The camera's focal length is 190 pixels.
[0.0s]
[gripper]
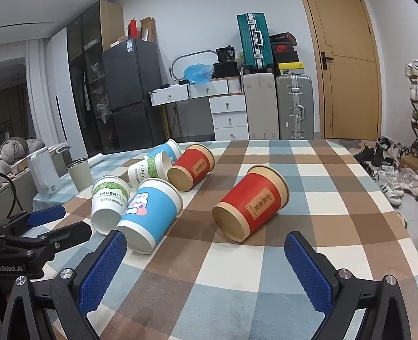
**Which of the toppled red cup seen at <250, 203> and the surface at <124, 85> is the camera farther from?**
I'd go with the surface at <124, 85>.

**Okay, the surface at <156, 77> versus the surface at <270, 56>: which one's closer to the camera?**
The surface at <270, 56>, it seems.

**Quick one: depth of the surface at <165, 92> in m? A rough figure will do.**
Around 1.8 m.

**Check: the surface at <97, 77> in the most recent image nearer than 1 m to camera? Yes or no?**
No

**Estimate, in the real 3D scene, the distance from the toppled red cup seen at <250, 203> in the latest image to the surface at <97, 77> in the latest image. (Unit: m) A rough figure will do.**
Close to 2.7 m.

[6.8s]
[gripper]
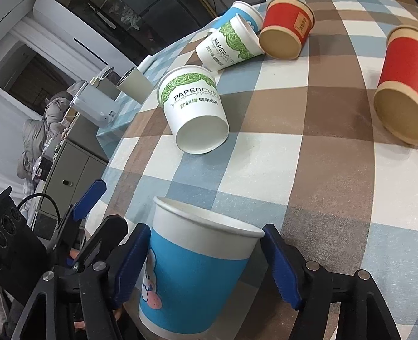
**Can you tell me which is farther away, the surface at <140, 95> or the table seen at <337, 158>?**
That's the surface at <140, 95>.

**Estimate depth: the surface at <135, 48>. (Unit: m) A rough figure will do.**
The surface at <135, 48> sits about 2.1 m away.

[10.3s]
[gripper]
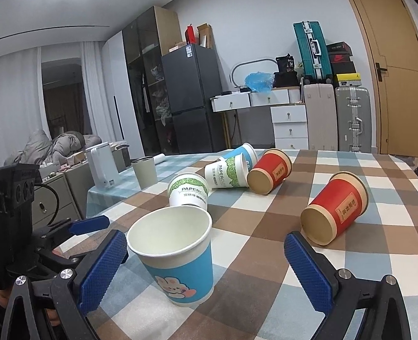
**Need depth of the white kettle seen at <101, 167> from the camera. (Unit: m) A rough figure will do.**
The white kettle seen at <101, 167> sits about 0.8 m away.

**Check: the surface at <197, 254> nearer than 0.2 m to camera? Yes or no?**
Yes

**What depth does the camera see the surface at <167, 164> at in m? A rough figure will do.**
Roughly 1.1 m.

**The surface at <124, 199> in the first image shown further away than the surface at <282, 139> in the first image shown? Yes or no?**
No

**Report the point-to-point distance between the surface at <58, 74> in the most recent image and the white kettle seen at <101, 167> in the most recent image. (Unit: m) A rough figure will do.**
My estimate is 3.6 m.

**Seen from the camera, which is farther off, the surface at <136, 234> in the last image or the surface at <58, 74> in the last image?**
The surface at <58, 74> in the last image is the farther one.

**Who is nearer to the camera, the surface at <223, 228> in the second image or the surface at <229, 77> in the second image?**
I'd say the surface at <223, 228> in the second image.

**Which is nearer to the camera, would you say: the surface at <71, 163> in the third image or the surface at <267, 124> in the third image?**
The surface at <71, 163> in the third image is closer.

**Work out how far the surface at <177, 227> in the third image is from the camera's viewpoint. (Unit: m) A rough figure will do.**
Depth: 0.2 m.

